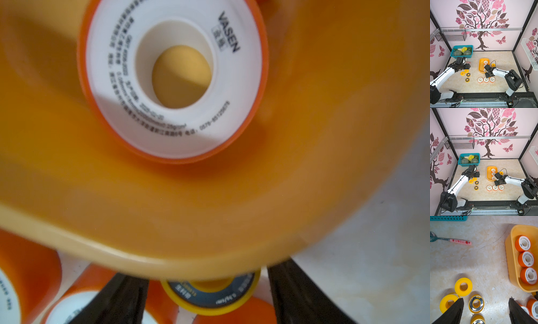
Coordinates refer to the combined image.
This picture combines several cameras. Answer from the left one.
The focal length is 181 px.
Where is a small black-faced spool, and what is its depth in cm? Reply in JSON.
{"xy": [212, 294], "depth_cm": 9.8}
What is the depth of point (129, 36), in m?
0.072
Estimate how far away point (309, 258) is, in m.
0.114
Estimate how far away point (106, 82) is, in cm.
7.4
